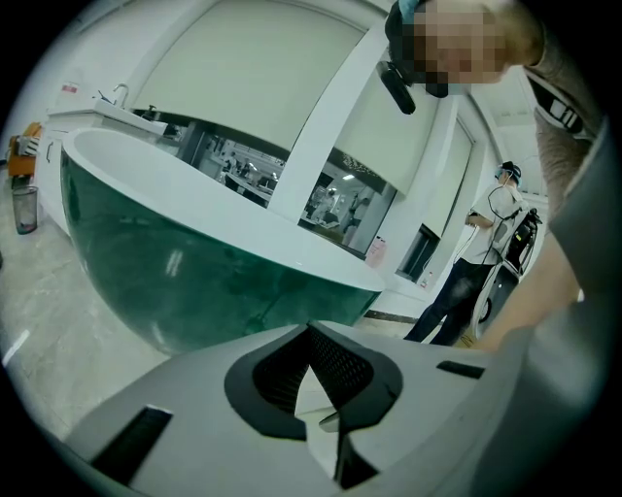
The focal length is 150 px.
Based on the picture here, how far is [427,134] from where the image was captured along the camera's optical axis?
892 millimetres

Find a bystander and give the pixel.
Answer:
[475,261]

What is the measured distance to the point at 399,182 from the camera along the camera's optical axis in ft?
3.299

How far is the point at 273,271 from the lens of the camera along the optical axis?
0.243 m

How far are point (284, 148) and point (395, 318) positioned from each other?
1826 millimetres

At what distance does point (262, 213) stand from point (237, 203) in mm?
139

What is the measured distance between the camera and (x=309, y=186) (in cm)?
79.7

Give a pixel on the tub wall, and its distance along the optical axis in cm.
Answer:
(194, 261), 19.2 cm

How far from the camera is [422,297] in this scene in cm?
133.3

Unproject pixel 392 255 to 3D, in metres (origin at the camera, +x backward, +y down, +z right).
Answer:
(-1.067, 0.050, 0.644)

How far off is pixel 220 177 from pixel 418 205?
157.2cm

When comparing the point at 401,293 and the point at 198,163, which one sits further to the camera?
the point at 401,293

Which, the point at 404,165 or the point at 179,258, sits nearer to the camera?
the point at 179,258

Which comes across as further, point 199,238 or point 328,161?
point 328,161

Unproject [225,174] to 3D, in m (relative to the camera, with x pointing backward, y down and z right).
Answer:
(-1.005, -0.604, -0.675)

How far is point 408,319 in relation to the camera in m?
1.432

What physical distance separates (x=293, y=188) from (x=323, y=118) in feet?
1.493

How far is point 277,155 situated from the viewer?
0.979 meters

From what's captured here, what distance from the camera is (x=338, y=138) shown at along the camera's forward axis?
32.77 inches
